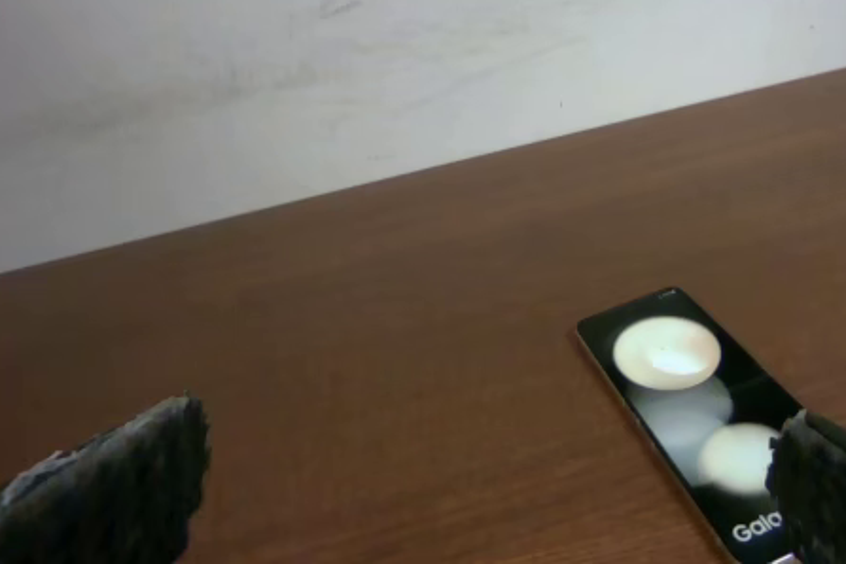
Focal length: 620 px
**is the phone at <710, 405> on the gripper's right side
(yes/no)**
yes

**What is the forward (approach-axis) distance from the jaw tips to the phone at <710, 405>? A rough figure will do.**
0.16 m forward.

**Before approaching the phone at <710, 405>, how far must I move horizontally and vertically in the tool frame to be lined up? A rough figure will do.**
0.10 m right, then 0.14 m down.

